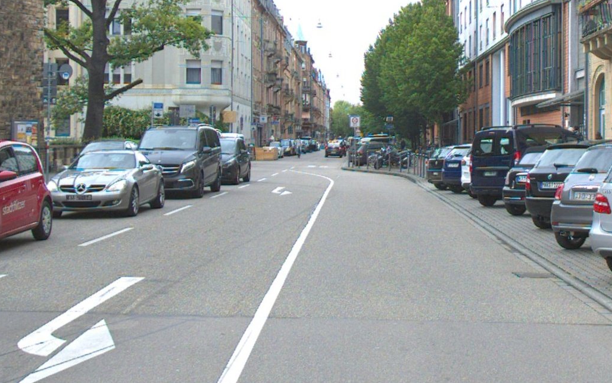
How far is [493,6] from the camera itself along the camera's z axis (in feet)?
211

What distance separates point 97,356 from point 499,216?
13717 millimetres

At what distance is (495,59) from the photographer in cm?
6581

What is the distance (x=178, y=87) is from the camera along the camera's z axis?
7351cm

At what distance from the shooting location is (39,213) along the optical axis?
14678 millimetres

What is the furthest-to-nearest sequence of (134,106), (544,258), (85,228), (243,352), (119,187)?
(134,106)
(119,187)
(85,228)
(544,258)
(243,352)

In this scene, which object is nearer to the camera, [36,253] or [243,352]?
[243,352]

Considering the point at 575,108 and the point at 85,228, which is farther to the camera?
the point at 575,108

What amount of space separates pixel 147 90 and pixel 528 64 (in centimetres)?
3643

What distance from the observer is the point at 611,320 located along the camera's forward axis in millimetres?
8638

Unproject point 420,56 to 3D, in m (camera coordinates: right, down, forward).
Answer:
(7.93, -8.86, 65.90)

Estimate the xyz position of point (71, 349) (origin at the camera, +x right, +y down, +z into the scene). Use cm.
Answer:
(-172, 111, 736)

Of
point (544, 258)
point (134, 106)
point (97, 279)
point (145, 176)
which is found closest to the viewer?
point (97, 279)

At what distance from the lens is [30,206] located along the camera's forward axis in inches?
559

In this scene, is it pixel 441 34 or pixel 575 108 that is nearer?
pixel 575 108

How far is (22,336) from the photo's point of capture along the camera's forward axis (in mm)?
7830

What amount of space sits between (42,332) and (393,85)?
6832 cm

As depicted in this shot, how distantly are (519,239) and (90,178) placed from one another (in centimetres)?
865

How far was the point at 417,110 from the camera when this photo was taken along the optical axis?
7635cm

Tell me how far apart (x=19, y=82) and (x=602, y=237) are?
31621mm

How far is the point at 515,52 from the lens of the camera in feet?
161

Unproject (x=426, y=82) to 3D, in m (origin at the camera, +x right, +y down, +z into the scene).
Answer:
(8.52, -7.34, 67.37)

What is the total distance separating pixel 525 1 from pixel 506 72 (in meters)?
7.52
